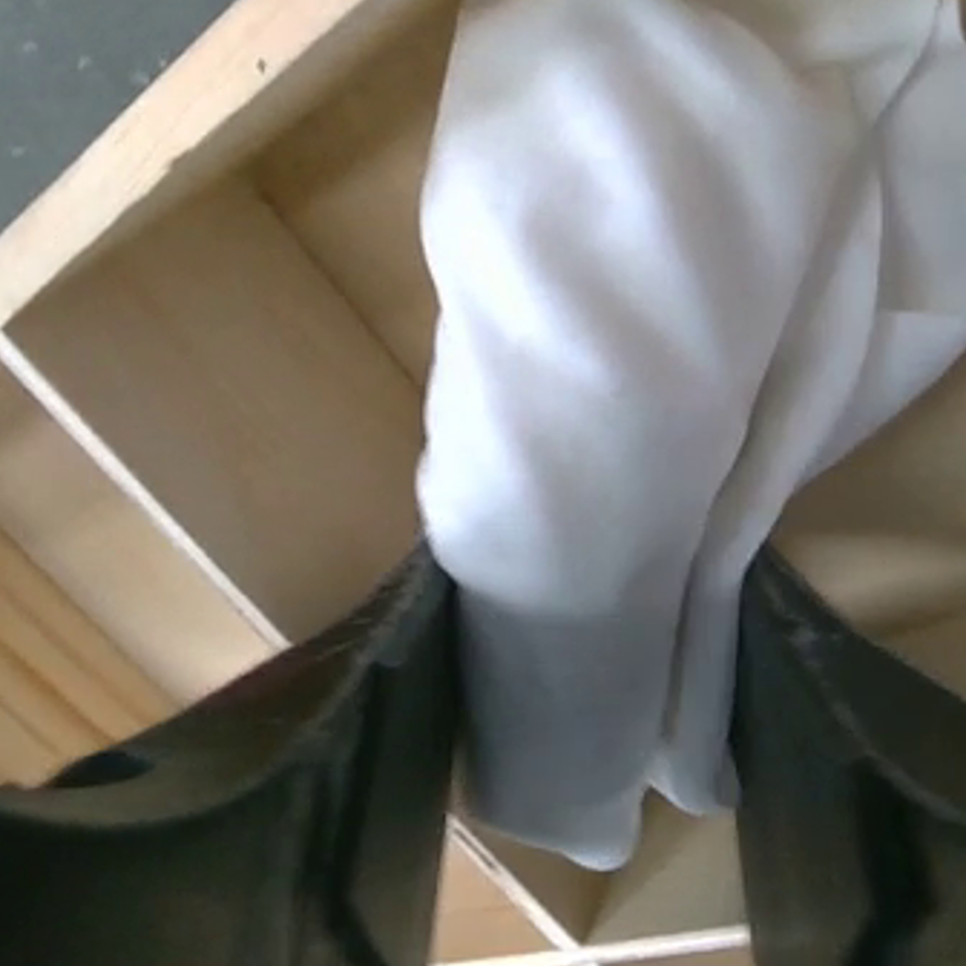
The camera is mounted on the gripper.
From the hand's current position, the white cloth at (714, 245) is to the right.
